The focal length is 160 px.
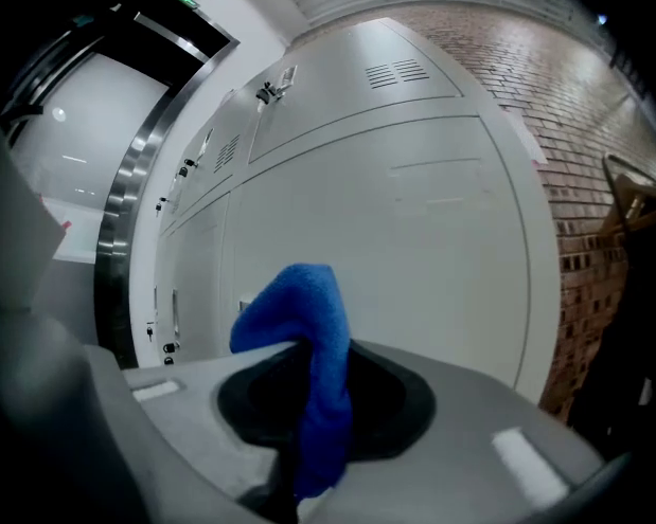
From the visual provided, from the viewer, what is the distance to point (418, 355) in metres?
0.09

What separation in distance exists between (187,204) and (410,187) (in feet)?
1.47

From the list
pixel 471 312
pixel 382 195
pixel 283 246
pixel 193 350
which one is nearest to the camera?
pixel 471 312

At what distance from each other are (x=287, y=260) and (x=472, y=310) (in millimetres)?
142

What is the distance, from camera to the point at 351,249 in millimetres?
114

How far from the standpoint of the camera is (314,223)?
13.0 centimetres

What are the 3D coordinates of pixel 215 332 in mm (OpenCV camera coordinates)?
(-156, 99, 185)

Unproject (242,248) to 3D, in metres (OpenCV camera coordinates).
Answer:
(-0.098, -0.016, 0.170)

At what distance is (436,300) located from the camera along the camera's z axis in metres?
0.09

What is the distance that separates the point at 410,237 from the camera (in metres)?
0.10

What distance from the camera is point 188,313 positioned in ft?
0.77

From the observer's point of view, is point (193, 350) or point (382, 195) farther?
point (193, 350)

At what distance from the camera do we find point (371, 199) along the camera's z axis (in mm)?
111

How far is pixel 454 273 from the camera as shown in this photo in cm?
8.3

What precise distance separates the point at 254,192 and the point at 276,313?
14.7 centimetres

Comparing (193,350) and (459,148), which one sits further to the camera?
(193,350)

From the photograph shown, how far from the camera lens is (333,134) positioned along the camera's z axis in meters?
0.13

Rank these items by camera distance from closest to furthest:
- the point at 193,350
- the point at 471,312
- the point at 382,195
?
the point at 471,312
the point at 382,195
the point at 193,350

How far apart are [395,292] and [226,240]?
20.4 cm

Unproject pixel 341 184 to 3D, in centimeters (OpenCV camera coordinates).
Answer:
(1.1, -6.3, 12.3)

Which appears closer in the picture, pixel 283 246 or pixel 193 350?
pixel 283 246

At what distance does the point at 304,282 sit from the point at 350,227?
5.3cm

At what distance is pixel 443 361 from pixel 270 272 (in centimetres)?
15.4
